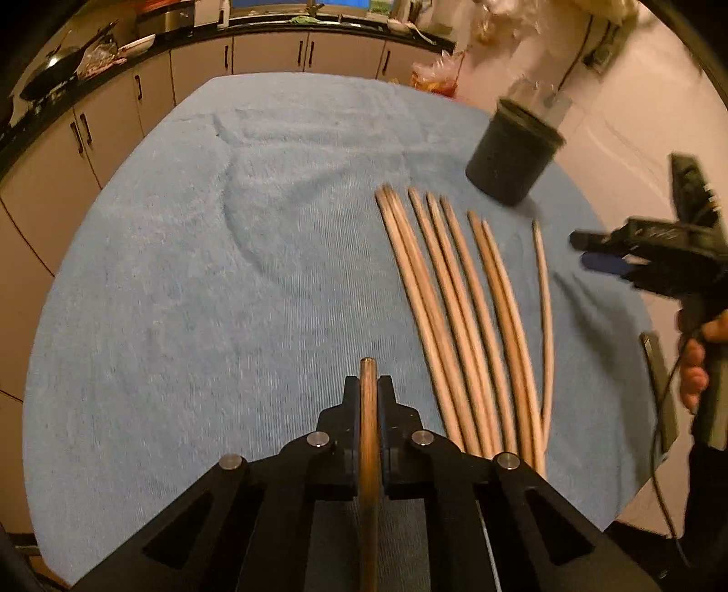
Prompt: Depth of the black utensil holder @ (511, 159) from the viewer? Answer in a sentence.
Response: That's 206 mm.

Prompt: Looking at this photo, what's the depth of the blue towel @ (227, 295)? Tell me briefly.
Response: Roughly 140 mm from the viewpoint.

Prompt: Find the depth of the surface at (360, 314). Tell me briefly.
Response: About 152 mm from the camera.

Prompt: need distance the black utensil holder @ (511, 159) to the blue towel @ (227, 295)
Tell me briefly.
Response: approx 259 mm

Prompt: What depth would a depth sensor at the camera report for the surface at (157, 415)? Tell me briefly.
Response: 101 mm from the camera.

